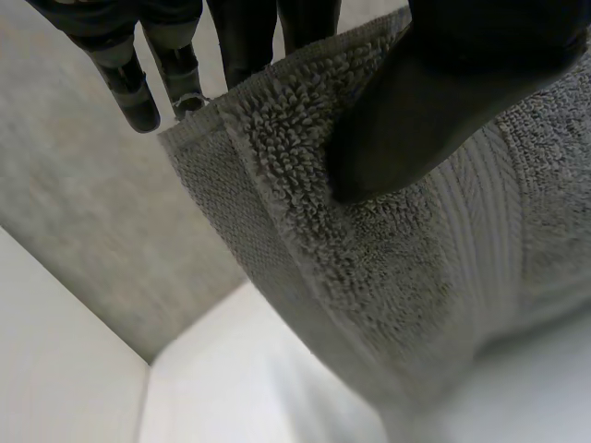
Operator: At what distance from the camera does the surface at (148, 77) appear?
Robot: roughly 25.0 inches
Operator: How far away does the surface at (62, 315) sit from the point where this was shot?
Robot: roughly 24.0 inches
Operator: Give an estimate of the distance between the surface at (114, 193) and the surface at (174, 208).
Robot: roughly 4.2 inches
